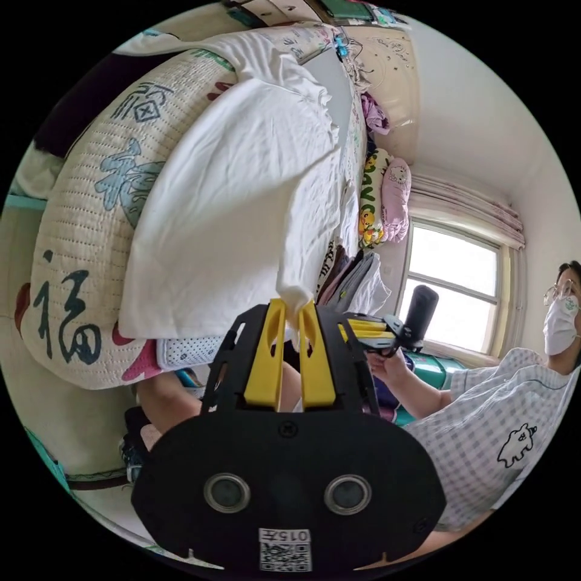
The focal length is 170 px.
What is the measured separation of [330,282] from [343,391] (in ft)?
2.203

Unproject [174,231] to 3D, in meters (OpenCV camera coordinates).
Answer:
(-0.130, -0.070, 0.151)

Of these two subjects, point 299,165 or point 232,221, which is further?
point 299,165

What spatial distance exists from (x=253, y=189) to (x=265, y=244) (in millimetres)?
99

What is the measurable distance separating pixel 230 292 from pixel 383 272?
202.1 centimetres

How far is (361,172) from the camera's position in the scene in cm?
118.0

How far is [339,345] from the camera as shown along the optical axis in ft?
0.274

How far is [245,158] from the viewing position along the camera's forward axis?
20.3cm

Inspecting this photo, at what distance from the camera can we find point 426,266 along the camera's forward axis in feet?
6.052

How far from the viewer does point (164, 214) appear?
134 mm

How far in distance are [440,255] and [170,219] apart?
2696mm

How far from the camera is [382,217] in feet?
4.316

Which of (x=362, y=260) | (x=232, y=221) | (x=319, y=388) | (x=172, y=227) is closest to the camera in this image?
(x=319, y=388)

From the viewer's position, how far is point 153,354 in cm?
15.5

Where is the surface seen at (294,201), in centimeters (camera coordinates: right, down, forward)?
(0.1, -21.0, 34.7)

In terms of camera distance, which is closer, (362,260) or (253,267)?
(253,267)

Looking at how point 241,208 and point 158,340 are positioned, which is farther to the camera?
point 241,208

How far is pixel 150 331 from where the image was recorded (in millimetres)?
143

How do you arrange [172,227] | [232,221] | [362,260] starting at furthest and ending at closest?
[362,260] → [232,221] → [172,227]

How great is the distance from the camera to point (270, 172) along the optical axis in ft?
0.852

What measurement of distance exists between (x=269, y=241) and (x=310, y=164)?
0.266 meters

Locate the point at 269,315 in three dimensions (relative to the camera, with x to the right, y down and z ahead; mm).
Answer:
(-15, 12, 105)

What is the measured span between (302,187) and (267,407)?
0.431 metres
